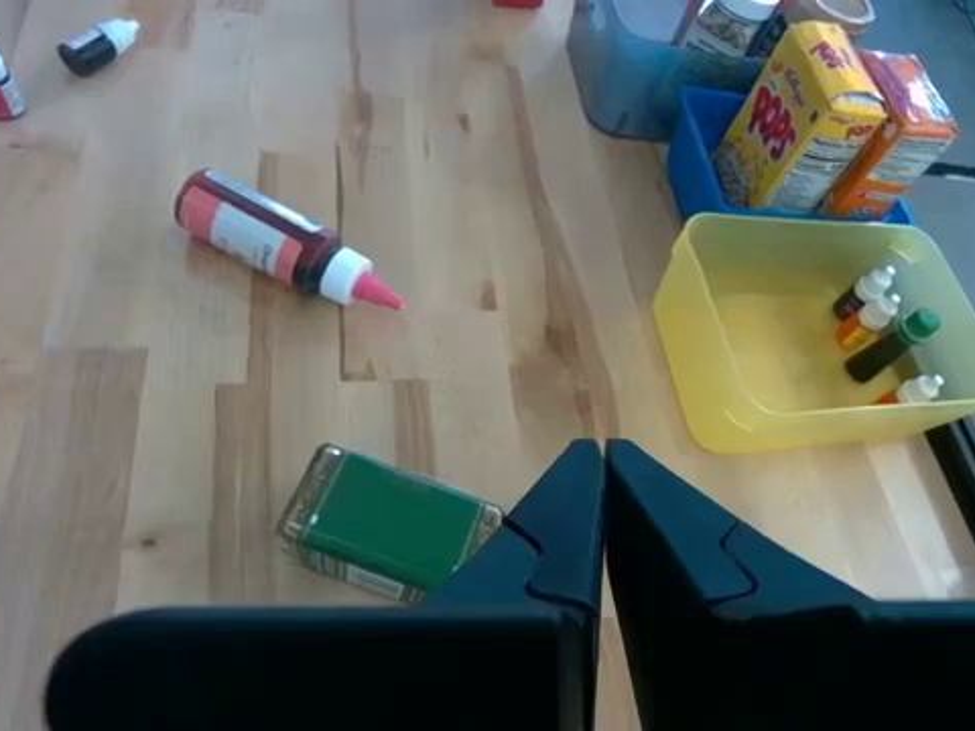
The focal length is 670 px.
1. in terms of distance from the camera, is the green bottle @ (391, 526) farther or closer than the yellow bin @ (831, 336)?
Closer.
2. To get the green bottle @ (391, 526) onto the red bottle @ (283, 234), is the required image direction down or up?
Up.
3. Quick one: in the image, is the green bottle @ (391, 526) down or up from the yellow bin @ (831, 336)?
Down.
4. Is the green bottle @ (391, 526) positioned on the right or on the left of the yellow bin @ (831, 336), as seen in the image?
Left.
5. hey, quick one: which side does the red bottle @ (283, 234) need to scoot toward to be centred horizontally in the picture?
Right.
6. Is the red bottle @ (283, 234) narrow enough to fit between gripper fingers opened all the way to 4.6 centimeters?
Yes.
